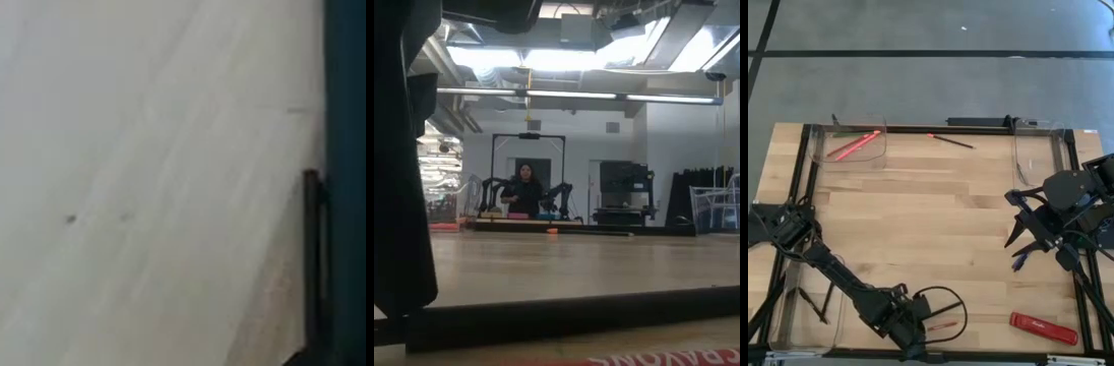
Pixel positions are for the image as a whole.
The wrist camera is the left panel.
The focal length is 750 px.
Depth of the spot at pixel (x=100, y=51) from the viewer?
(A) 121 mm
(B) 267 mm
A
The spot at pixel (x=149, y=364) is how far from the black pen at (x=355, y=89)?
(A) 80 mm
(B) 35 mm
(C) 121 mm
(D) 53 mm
D
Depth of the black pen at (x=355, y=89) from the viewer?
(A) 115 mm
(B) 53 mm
A
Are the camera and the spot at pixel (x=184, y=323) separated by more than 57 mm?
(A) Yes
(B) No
A
